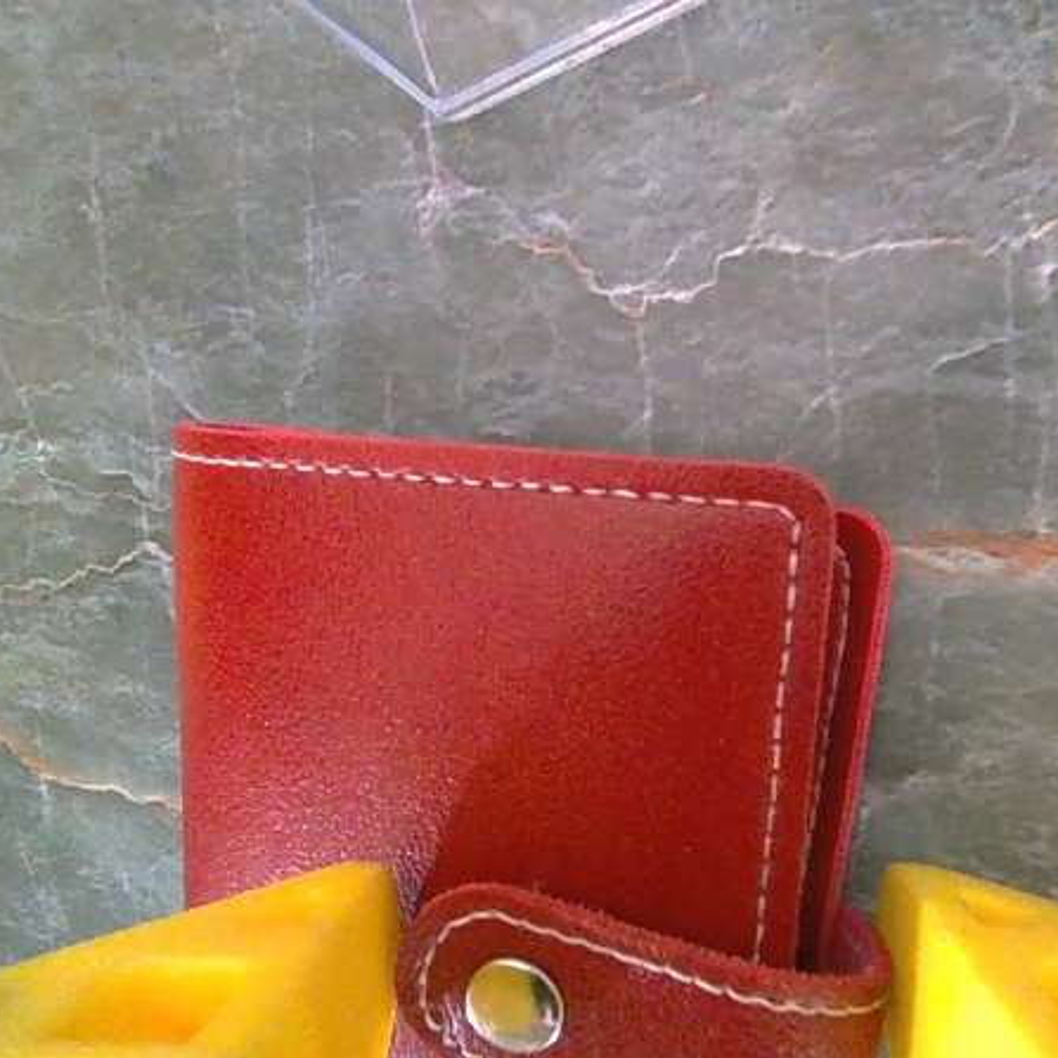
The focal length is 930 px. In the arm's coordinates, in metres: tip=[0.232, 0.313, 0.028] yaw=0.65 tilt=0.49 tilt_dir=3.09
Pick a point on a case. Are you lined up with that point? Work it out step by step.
Case: at (488, 43)
Going straight down, the gripper lands at: (638, 908)
Error right in the image ≈ -0.021 m
Error up in the image ≈ 0.089 m
Image right, in the arm's axes = (cos(yaw), sin(yaw)) = (cos(0.65), sin(0.65)) = (0.796, 0.605)
Image up, in the arm's axes = (-sin(yaw), cos(yaw)) = (-0.605, 0.796)
Move = error right × image right + error up × image up = -0.021 × (0.796, 0.605) + 0.089 × (-0.605, 0.796) = (-0.071, 0.058) m
New position = tip + move = (0.232, 0.313) + (-0.071, 0.058) = (0.161, 0.371) m
Length of the move = √((-0.071)² + 0.058²) = 0.092 m
Lined up (within 0.02 m)? 0.092 ≥ 0.02, so no
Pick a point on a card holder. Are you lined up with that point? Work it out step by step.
Card holder: at (495, 687)
Going straight down, the gripper lands at: (638, 908)
Error right in the image ≈ -0.012 m
Error up in the image ≈ 0.024 m
Image right, in the arm's axes = (cos(yaw), sin(yaw)) = (cos(0.65), sin(0.65)) = (0.796, 0.605)
Image up, in the arm's axes = (-sin(yaw), cos(yaw)) = (-0.605, 0.796)
Move = error right × image right + error up × image up = -0.012 × (0.796, 0.605) + 0.024 × (-0.605, 0.796) = (-0.024, 0.012) m
New position = tip + move = (0.232, 0.313) + (-0.024, 0.012) = (0.208, 0.325) m
Length of the move = √((-0.024)² + 0.012²) = 0.027 m
Lined up (within 0.02 m)? 0.027 ≥ 0.02, so no
